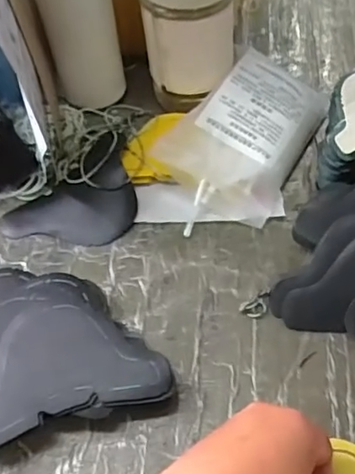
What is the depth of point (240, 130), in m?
0.475
